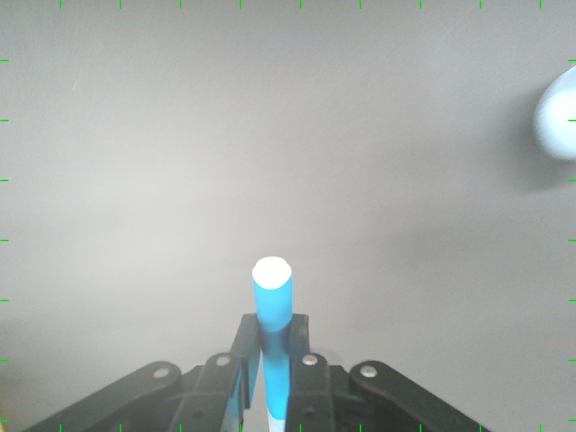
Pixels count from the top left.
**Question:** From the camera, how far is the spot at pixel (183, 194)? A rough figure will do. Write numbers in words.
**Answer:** thirty centimetres

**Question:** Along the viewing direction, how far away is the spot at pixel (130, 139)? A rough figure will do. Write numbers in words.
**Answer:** twenty-eight centimetres

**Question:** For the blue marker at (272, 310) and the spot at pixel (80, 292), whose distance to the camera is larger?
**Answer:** the spot at pixel (80, 292)

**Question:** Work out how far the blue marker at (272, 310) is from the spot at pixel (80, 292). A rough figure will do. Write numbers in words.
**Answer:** twenty-six centimetres

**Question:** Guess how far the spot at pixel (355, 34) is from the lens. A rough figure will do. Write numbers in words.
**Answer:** twenty-seven centimetres

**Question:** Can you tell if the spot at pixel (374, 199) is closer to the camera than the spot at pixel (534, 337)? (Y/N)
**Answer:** Y

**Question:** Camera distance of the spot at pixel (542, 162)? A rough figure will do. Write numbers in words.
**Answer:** thirty-one centimetres

